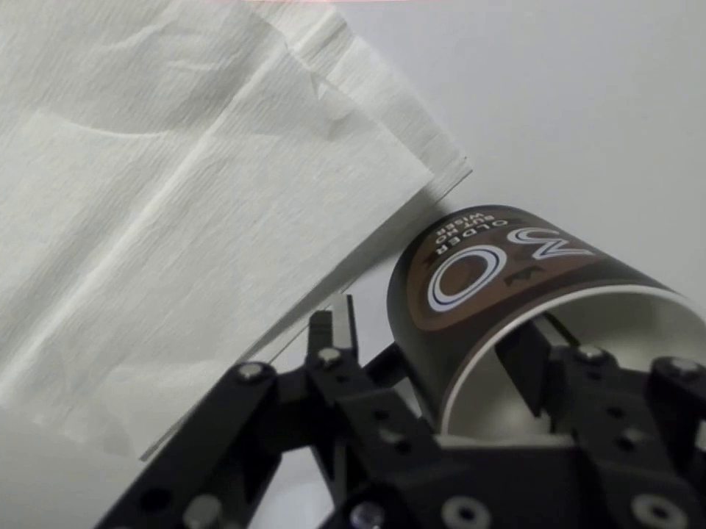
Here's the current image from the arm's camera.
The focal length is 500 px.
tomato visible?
No.
Point to the cup. Write "skip" for anything that's not in the picture.
(498, 265)
